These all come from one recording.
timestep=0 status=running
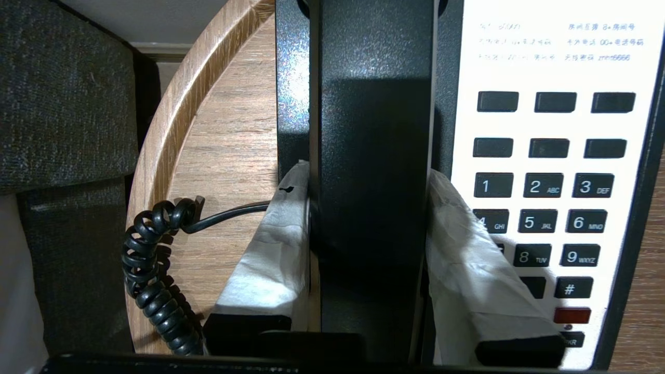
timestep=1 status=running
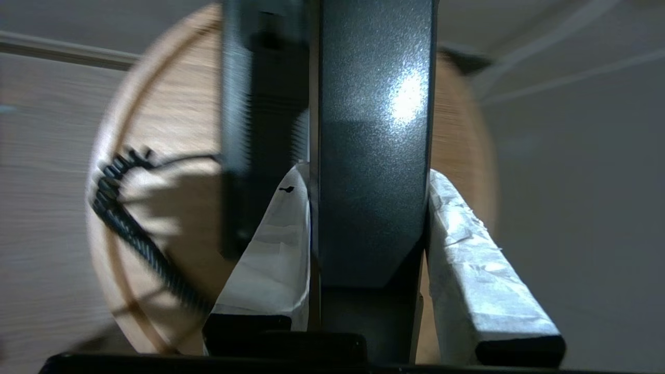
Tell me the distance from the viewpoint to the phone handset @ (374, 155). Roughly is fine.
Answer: The estimated depth of the phone handset @ (374, 155) from the camera is 107 millimetres.
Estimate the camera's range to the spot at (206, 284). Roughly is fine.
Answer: The depth at the spot at (206, 284) is 286 millimetres.
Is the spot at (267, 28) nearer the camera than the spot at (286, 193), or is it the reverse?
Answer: Of the spot at (286, 193) and the spot at (267, 28), the one nearer the lens is the spot at (286, 193).
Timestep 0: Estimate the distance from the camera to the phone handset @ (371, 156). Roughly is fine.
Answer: From the lens, the phone handset @ (371, 156) is about 113 millimetres away.
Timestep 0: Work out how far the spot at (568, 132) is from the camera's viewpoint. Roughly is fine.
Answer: The camera sees the spot at (568, 132) at a depth of 131 millimetres.
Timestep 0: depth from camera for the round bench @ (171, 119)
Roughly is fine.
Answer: The camera's distance to the round bench @ (171, 119) comes out to 172 millimetres.
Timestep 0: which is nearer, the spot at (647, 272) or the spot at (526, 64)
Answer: From the camera's viewpoint, the closer of the spot at (647, 272) and the spot at (526, 64) is the spot at (526, 64).
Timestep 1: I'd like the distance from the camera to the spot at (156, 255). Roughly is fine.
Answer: Measured from the camera, the spot at (156, 255) is 266 millimetres away.
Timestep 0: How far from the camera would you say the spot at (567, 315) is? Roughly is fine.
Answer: The camera is separated from the spot at (567, 315) by 149 millimetres.
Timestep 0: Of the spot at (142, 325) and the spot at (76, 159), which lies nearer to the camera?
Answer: Between the spot at (142, 325) and the spot at (76, 159), the one more in the foreground is the spot at (142, 325).
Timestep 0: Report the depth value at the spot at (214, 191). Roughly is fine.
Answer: The estimated depth of the spot at (214, 191) from the camera is 176 millimetres.
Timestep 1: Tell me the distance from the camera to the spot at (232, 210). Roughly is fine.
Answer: Looking through the camera, the spot at (232, 210) is about 262 millimetres away.
